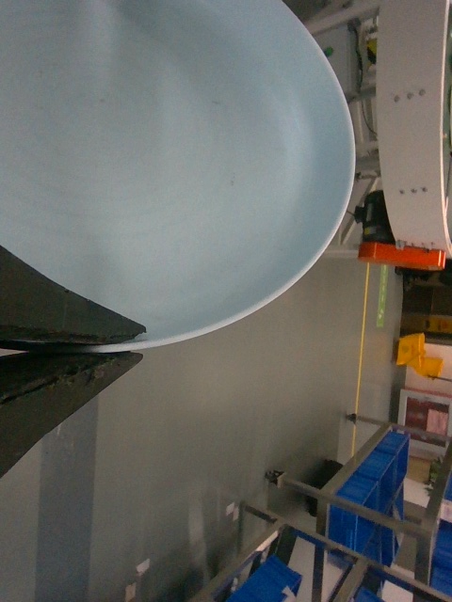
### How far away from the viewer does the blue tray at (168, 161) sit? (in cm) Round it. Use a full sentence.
The camera is separated from the blue tray at (168, 161) by 13 cm.

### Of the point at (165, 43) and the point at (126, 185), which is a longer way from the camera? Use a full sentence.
Checking the point at (165, 43) against the point at (126, 185), the farther from the camera turns out to be the point at (165, 43).

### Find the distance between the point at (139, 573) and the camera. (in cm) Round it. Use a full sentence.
From where the picture was taken, the point at (139, 573) is about 149 cm away.

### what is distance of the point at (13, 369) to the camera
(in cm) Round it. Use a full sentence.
The point at (13, 369) appears at a camera distance of 7 cm.

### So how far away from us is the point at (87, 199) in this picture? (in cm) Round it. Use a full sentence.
From where the picture was taken, the point at (87, 199) is about 12 cm away.

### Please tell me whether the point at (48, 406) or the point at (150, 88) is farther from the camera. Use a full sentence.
Between the point at (48, 406) and the point at (150, 88), the object deeper in the scene is the point at (150, 88).

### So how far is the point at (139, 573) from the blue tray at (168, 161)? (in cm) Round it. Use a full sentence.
Between the point at (139, 573) and the blue tray at (168, 161), the distance is 179 cm.

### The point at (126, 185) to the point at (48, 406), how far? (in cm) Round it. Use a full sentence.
Measured in 3D, the distance from the point at (126, 185) to the point at (48, 406) is 8 cm.

